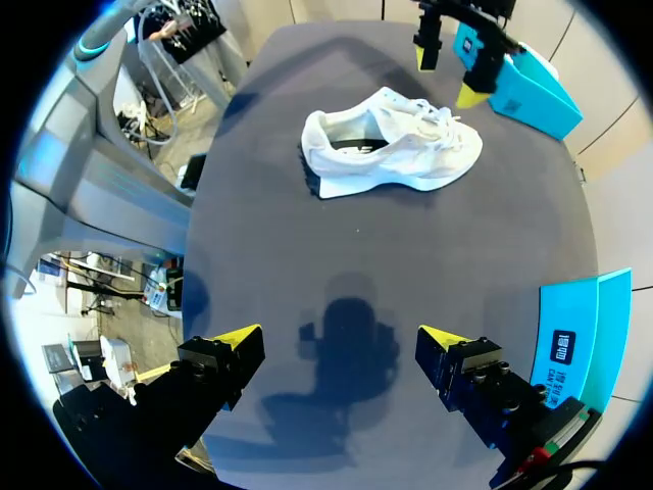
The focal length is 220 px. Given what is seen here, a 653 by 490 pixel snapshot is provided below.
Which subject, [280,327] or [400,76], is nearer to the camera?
[280,327]

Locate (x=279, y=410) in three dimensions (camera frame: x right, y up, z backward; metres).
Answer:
(-0.097, -0.250, -0.258)

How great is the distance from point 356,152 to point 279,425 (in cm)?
43.9

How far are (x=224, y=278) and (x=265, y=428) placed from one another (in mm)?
264

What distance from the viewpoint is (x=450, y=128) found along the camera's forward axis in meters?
0.243

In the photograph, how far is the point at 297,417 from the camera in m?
0.255

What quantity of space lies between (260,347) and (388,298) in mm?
208

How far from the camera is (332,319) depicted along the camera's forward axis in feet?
0.924

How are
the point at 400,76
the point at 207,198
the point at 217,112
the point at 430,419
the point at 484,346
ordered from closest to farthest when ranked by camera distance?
the point at 484,346 < the point at 430,419 < the point at 207,198 < the point at 400,76 < the point at 217,112

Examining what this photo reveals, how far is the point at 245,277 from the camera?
0.984 feet

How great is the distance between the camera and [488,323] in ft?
0.859

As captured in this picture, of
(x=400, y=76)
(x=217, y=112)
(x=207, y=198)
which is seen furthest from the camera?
(x=217, y=112)

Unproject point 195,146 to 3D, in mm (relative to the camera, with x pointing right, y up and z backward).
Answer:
(-1209, 870, -1327)

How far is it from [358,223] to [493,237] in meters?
0.224

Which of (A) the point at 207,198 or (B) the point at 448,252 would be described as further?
(A) the point at 207,198

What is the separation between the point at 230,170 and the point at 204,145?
1.481 metres

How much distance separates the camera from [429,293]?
279mm

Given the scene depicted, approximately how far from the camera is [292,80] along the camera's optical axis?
38.0 cm

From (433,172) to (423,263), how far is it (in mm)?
130

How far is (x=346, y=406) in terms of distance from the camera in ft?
0.837

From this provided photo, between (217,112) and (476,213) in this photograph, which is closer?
(476,213)

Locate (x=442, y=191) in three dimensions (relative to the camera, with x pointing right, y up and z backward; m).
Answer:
(0.160, 0.094, -0.304)

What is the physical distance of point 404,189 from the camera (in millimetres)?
309
